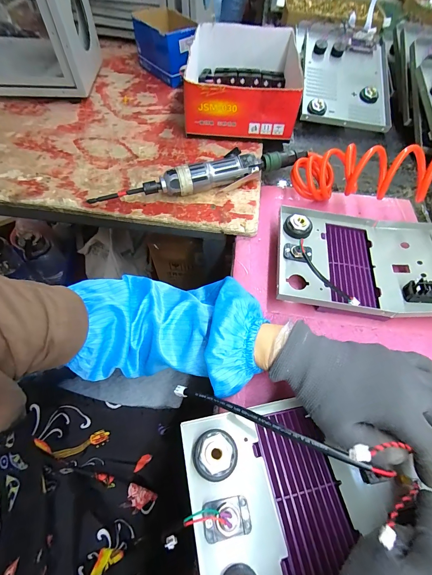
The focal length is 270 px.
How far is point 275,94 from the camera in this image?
42.3cm

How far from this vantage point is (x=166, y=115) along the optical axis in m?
0.57

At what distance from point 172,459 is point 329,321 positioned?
0.33 meters

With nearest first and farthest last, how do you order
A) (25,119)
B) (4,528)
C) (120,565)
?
(4,528), (120,565), (25,119)

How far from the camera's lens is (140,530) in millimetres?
416

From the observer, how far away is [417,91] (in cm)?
52.7

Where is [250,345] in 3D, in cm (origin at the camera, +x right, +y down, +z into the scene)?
(3.2, 5.5, 25.5)

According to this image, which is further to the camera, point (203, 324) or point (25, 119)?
point (25, 119)

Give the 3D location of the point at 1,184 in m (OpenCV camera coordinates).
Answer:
(-0.353, -0.169, 0.441)

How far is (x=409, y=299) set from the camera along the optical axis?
330 millimetres

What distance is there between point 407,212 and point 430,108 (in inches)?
9.60

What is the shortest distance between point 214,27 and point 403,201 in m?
0.53

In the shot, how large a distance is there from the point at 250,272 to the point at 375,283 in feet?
0.54

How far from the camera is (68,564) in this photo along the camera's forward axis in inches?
12.07

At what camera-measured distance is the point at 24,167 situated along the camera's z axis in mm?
472

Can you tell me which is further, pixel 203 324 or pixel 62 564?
pixel 62 564

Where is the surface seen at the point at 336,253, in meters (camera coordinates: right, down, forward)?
(0.169, -0.048, 0.377)

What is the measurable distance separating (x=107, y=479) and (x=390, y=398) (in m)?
0.38

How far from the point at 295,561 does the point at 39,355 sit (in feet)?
0.87

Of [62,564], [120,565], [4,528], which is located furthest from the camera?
[120,565]

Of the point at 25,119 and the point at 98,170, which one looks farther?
the point at 25,119

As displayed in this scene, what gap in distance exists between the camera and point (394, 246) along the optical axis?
0.38 m

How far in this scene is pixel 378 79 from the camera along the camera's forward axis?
59.9cm
